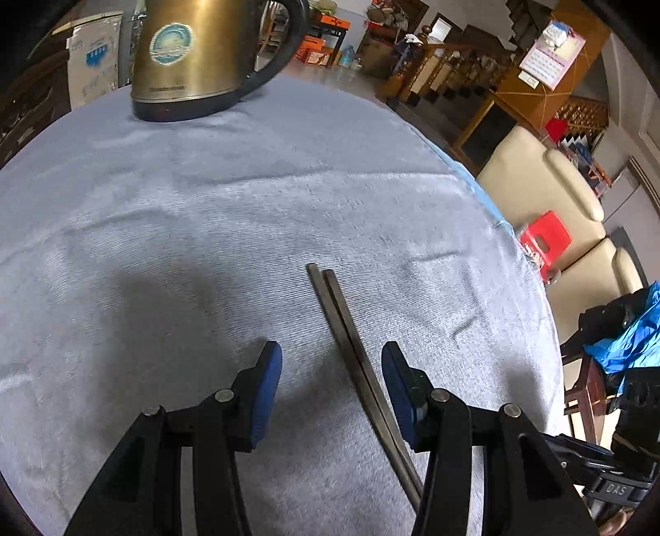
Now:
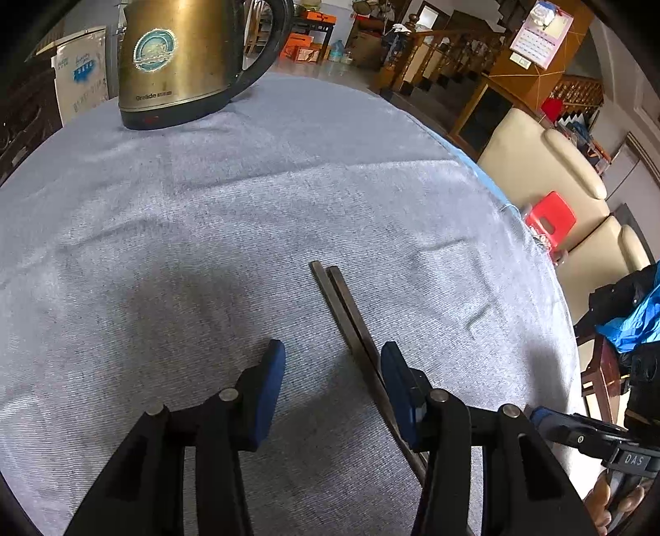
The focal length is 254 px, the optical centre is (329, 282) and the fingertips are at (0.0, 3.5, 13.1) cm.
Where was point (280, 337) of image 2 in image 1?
[275, 333]
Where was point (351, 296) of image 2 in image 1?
[344, 299]
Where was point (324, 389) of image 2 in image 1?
[313, 385]
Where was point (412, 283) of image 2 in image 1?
[402, 291]
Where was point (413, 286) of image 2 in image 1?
[403, 294]
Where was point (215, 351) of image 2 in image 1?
[212, 343]
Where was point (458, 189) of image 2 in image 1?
[454, 204]
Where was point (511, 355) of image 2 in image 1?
[494, 366]
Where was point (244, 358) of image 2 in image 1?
[239, 350]
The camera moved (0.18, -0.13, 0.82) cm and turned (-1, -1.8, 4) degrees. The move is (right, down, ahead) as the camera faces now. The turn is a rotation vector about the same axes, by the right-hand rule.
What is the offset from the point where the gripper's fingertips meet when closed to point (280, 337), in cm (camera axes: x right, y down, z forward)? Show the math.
Match in image 1: (275, 333)
Lens distortion: small
Without the rotation = (275, 333) rotated by (1, 1.8, -4) degrees = (287, 331)
Shift in x = 287 - 280 = 7 px, too small to triangulate
Depth ≈ 13.0 cm
Right of the camera = (x - centre x) * depth / focal length = (280 - 329) * 13.0 / 254 = -2.5 cm
Down from the camera = (y - centre y) * depth / focal length = (337 - 282) * 13.0 / 254 = 2.8 cm
Offset = (right, down, depth) - fingertips = (-2.5, 2.8, 13.0) - (0.0, 3.5, 13.1) = (-2.5, -0.7, -0.1) cm
Between the fingers? maybe
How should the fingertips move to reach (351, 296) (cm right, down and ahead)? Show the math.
Match in image 1: (344, 299)
Lens distortion: small
Without the rotation = (344, 299) rotated by (1, 1.8, -4) degrees = (353, 293)
Shift in y = 293 - 296 = -3 px, too small to triangulate
Depth ≈ 15.3 cm
Right of the camera = (x - centre x) * depth / focal length = (351 - 329) * 15.3 / 254 = 1.3 cm
Down from the camera = (y - centre y) * depth / focal length = (296 - 282) * 15.3 / 254 = 0.8 cm
Offset = (right, down, depth) - fingertips = (1.3, 0.8, 15.3) - (0.0, 3.5, 13.1) = (1.3, -2.7, 2.2) cm
Between the fingers? no
